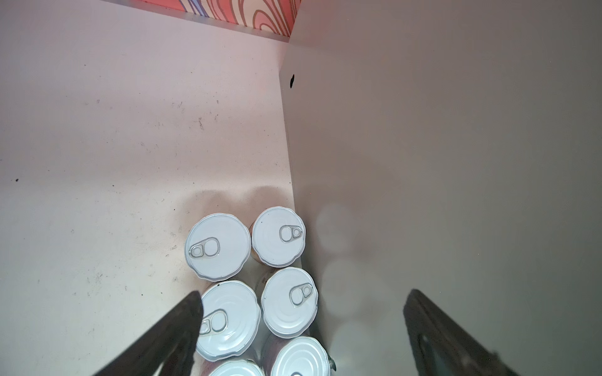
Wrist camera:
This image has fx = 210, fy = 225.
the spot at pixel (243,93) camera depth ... 0.39 m
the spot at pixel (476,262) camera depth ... 0.12 m
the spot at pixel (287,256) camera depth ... 0.28 m
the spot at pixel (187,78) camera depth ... 0.37 m
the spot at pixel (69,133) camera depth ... 0.29 m
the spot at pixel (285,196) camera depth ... 0.37 m
